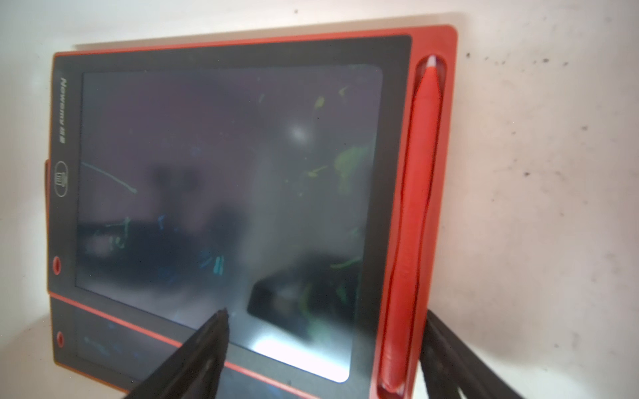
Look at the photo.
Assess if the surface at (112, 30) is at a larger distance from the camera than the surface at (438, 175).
yes

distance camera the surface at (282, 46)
approximately 97 millimetres

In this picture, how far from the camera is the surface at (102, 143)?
approximately 128 millimetres

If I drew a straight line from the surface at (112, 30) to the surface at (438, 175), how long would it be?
approximately 199 millimetres

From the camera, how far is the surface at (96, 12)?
approximately 138 millimetres

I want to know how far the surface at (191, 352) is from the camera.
approximately 73 millimetres

